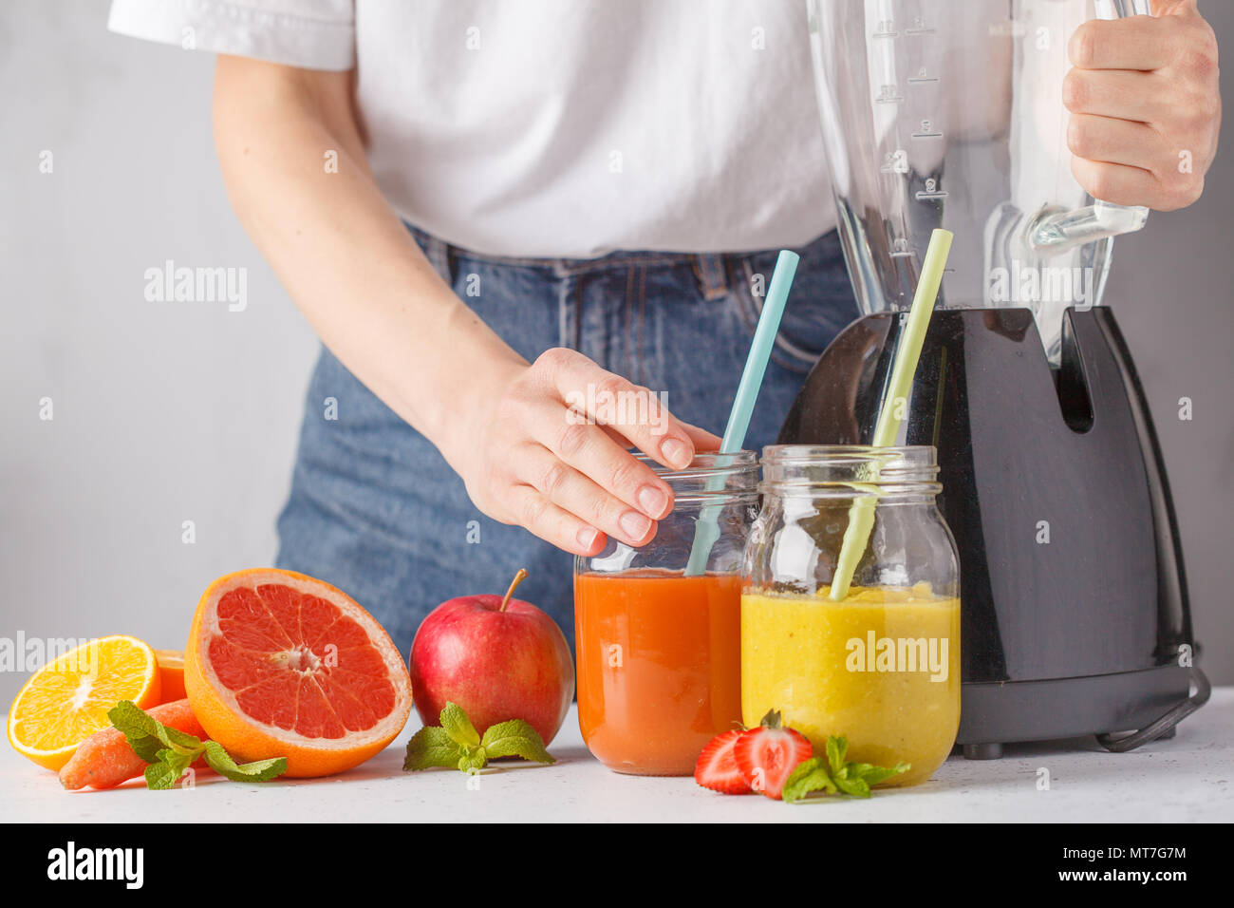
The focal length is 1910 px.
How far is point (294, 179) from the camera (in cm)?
93.1
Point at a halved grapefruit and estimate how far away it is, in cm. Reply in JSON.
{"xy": [292, 672], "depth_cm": 76.0}
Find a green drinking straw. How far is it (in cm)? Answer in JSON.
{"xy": [893, 403], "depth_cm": 73.1}
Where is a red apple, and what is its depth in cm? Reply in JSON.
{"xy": [493, 662], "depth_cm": 77.7}
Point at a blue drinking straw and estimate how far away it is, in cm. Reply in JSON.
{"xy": [744, 403], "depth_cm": 73.8}
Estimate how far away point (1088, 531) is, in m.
0.75
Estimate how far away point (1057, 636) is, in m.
0.74
